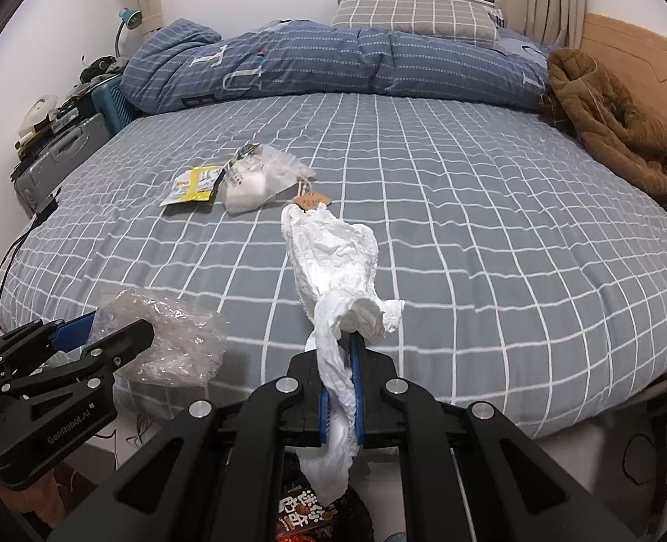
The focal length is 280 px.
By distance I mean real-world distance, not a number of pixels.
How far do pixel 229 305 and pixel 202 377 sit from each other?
0.308 ft

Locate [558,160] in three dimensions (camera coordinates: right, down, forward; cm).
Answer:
(47.0, -23.0, 40.3)

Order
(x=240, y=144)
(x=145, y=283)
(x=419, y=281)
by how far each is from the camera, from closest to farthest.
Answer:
(x=419, y=281) → (x=145, y=283) → (x=240, y=144)

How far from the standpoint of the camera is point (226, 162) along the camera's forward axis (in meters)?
0.41

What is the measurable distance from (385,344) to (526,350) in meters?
0.12

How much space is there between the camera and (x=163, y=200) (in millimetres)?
337

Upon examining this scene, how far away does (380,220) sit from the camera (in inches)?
11.34

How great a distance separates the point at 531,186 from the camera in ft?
1.10

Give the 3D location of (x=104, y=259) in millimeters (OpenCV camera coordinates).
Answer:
(-295, -13, 267)

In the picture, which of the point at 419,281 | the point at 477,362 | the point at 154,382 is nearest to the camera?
the point at 154,382

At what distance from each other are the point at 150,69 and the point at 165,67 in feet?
0.21

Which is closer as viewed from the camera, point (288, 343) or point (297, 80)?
point (288, 343)

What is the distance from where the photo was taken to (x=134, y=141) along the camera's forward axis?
637 millimetres

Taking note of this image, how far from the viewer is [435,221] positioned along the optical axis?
11.20 inches

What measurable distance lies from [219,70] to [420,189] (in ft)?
2.70

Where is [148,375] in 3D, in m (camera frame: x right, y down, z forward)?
(-0.110, 0.063, 0.130)

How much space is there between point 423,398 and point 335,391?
2.9cm

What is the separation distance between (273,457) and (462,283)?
0.22 meters

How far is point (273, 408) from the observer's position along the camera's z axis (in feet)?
0.22

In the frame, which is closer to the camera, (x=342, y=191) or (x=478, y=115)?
(x=342, y=191)

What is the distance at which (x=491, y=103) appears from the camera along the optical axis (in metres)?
0.69

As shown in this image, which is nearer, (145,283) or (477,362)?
(477,362)

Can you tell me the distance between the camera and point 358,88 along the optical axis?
2.297ft
